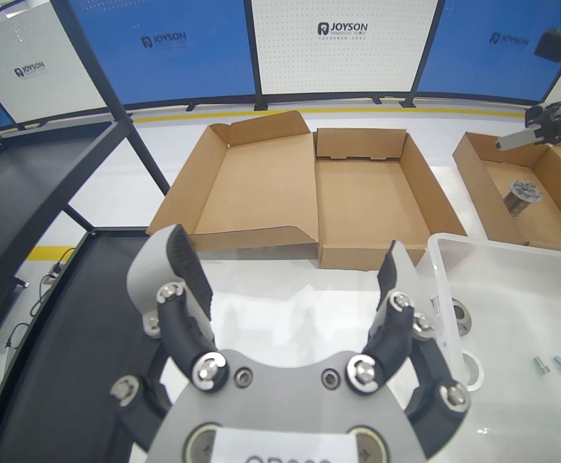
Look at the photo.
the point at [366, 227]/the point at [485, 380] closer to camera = The point at [485, 380].
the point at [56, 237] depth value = 101 centimetres.
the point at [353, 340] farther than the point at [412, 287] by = 18 centimetres.
